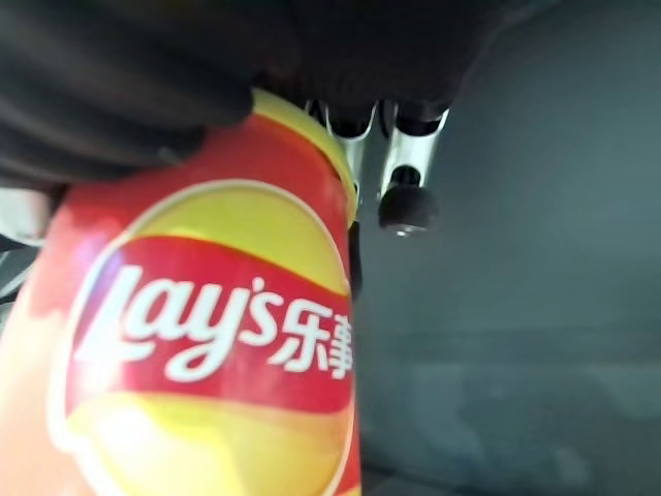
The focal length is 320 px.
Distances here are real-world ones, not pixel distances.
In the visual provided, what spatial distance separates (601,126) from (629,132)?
0.66 inches

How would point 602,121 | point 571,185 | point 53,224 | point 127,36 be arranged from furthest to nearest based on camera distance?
point 571,185 → point 602,121 → point 53,224 → point 127,36

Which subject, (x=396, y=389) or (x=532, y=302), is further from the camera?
(x=396, y=389)

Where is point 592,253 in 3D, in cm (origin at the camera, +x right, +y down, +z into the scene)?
(21.8, -0.8, 25.6)

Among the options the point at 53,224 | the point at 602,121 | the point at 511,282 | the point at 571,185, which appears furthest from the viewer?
the point at 511,282

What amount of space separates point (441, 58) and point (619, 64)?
23.2 cm

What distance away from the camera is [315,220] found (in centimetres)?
7.0

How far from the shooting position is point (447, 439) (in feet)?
1.319

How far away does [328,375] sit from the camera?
60mm

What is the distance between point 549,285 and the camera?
0.281 metres

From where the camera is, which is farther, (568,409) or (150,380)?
(568,409)

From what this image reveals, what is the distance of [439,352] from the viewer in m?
0.368

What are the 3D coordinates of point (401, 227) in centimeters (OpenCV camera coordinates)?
(3.3, -1.4, 12.4)

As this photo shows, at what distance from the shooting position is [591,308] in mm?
270

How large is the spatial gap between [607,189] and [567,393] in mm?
188

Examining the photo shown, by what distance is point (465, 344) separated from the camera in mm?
346

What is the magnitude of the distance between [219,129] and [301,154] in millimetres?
18

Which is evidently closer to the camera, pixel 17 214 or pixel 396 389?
pixel 17 214

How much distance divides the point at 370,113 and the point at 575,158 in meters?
0.208

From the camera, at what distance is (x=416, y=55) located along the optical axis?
0.067 metres

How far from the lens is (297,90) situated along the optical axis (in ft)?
0.258

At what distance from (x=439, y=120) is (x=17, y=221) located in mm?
125

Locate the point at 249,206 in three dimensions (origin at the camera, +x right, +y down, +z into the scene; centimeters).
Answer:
(-1.2, -1.1, 6.2)
